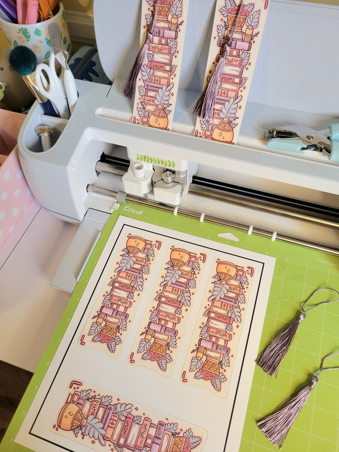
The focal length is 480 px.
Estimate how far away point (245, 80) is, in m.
0.625
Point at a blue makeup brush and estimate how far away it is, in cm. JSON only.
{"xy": [28, 74], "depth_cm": 65.1}
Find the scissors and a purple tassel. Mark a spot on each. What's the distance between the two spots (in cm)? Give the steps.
Scissors: at (52, 86), depth ≈ 67.1 cm
Purple tassel: at (138, 62), depth ≈ 65.0 cm
Gap in the image plane ≈ 12.3 cm
Depth gap = 67.1 - 65.0 = 2.1 cm
Straight-line distance = √(gap in the image plane² + depth gap²) = √(12.3² + 2.1²) = 12.5 cm
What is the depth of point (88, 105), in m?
0.697
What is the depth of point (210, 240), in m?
0.701
